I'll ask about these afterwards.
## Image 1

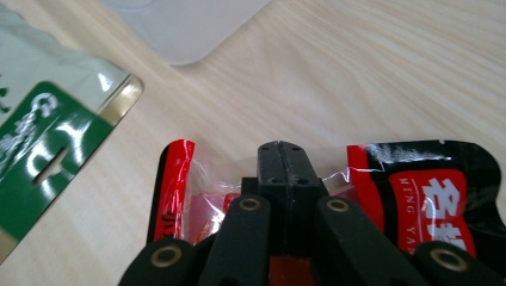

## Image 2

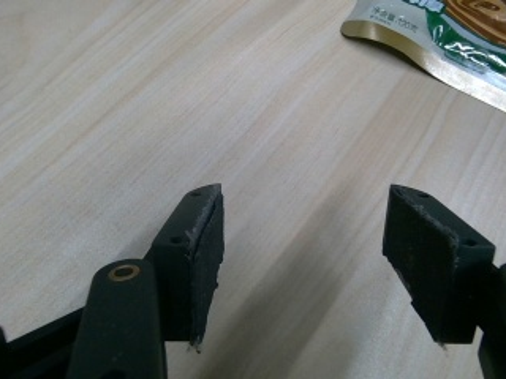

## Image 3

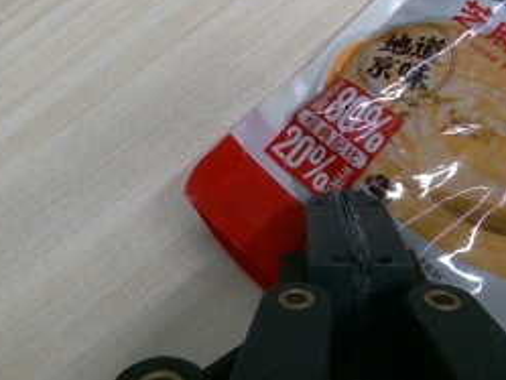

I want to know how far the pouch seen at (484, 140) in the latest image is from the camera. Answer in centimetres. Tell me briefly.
Depth: 10.1 centimeters.
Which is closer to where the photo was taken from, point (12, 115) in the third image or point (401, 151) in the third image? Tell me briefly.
I'd say point (401, 151) in the third image.
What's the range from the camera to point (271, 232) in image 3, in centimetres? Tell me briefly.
9.4 centimeters, roughly.
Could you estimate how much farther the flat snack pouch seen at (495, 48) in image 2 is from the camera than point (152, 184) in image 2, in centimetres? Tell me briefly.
I'd say 2.9 centimeters.
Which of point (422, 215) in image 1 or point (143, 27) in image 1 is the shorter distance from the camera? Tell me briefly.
Point (422, 215) in image 1, it seems.
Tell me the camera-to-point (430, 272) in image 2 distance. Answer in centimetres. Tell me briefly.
7.2 centimeters.
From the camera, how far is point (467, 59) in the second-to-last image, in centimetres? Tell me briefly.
Point (467, 59) in the second-to-last image sits about 15.9 centimeters away.
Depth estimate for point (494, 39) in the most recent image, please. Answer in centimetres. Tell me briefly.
About 10.6 centimeters.
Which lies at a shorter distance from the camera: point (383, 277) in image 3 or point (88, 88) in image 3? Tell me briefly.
Should be point (383, 277) in image 3.
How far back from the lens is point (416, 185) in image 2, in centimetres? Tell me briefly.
That's 13.9 centimeters.
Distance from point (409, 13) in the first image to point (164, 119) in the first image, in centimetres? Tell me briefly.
Just about 15.6 centimeters.
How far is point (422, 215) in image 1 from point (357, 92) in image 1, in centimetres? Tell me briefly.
About 7.3 centimeters apart.
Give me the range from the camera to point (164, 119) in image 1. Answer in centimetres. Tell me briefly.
14.4 centimeters.
